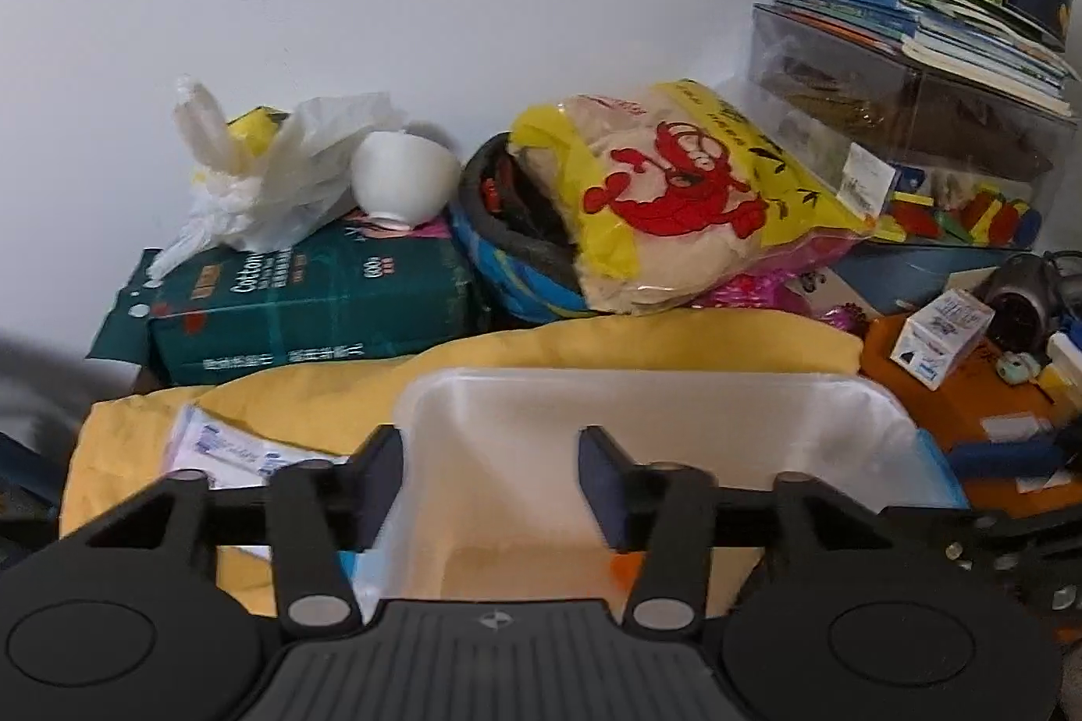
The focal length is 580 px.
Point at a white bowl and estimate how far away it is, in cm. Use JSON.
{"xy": [405, 177], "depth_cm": 46.8}
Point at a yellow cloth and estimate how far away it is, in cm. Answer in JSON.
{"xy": [327, 406], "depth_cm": 39.8}
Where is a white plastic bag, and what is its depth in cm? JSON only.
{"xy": [249, 202], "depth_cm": 39.8}
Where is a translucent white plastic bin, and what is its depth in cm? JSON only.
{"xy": [492, 516], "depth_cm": 33.3}
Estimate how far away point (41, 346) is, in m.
0.605
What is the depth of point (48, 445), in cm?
69.7
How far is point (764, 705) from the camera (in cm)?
4.2
